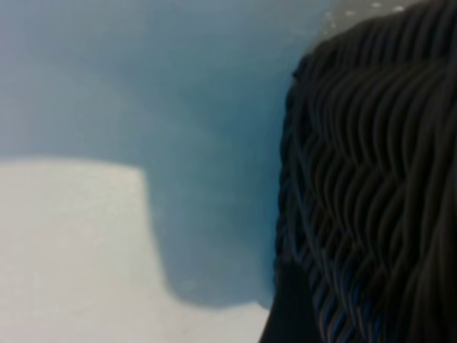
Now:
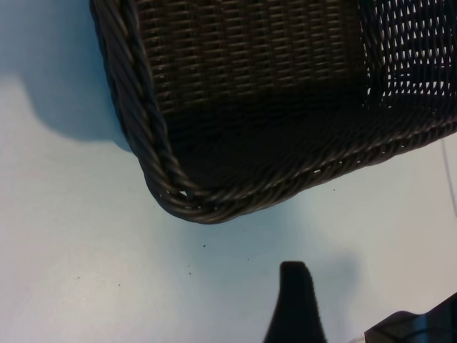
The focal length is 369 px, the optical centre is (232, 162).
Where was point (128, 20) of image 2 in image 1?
moved
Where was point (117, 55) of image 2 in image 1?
moved
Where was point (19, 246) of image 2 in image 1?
out of view
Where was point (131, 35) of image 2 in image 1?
moved
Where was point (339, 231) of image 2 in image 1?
out of view
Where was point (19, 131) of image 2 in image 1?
out of view
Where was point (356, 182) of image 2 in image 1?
out of view
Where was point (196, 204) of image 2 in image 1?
moved
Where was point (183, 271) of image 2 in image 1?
out of view
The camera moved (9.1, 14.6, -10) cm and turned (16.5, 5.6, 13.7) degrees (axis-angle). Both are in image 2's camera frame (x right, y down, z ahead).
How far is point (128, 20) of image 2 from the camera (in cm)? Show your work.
Match in image 1: it moved, so can't triangulate
Depth by eye ≈ 10.9 cm
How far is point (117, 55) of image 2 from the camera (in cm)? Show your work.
Match in image 1: it moved, so can't triangulate
Depth by eye ≈ 11.0 cm
